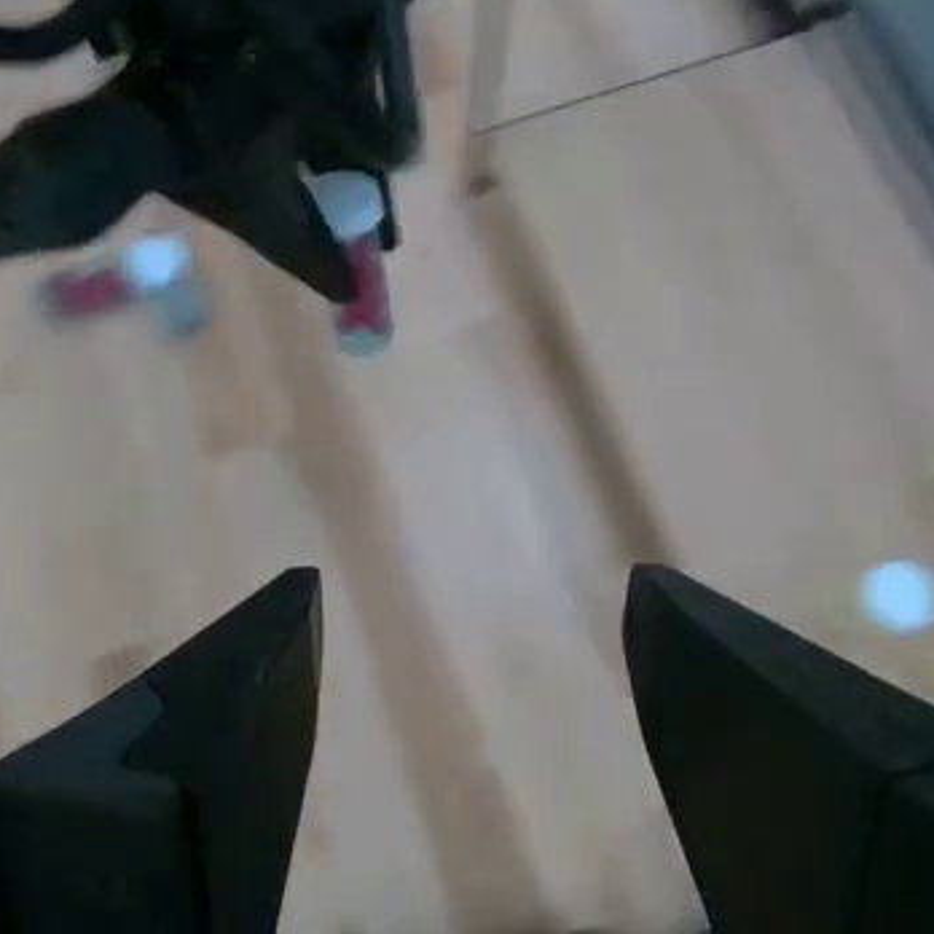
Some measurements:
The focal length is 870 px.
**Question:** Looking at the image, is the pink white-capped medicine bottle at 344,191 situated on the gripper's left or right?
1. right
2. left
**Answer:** 2

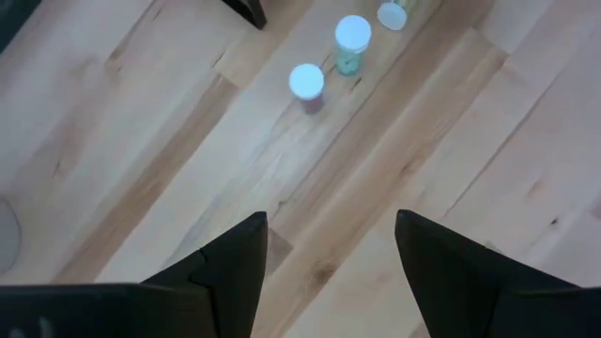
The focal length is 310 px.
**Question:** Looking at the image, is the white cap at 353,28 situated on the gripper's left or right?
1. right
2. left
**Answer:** 1

